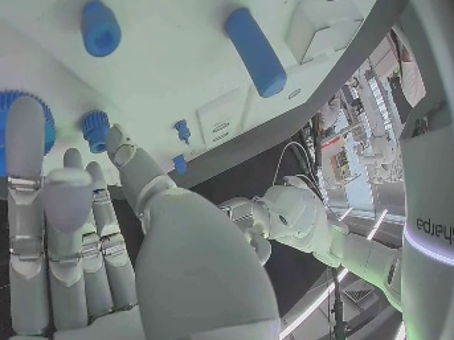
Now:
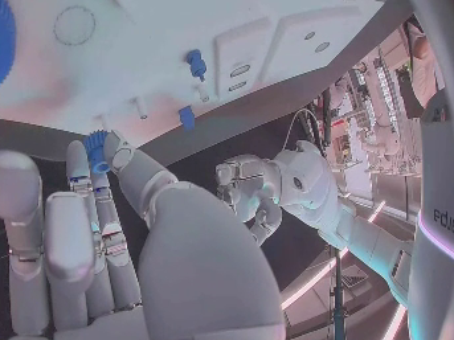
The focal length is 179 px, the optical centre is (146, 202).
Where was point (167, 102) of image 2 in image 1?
[161, 156]
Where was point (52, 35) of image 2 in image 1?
[73, 126]
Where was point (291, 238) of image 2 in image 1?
[292, 261]
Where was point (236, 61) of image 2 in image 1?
[216, 122]
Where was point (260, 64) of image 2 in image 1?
[238, 118]
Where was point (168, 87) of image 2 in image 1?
[161, 146]
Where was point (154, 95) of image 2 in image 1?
[149, 153]
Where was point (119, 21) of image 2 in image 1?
[121, 114]
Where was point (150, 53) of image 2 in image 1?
[145, 128]
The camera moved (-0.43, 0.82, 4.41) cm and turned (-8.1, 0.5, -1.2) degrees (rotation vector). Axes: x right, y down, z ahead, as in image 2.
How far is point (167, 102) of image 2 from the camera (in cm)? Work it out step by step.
Same point in image 1: (161, 156)
Lens distortion: too large to triangulate
Depth ≈ 21.0 cm
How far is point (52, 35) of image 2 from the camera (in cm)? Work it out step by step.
Same point in image 1: (73, 126)
Lens distortion: too large to triangulate
Depth ≈ 7.3 cm
